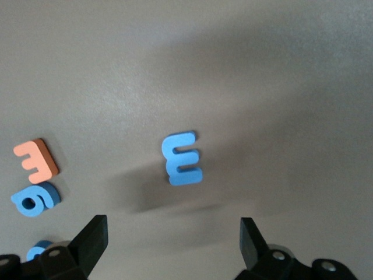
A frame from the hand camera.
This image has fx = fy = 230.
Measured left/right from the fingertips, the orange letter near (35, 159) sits 10.3 cm to the left.
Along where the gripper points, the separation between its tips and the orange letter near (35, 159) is 0.7 cm.
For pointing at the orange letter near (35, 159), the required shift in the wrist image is up.
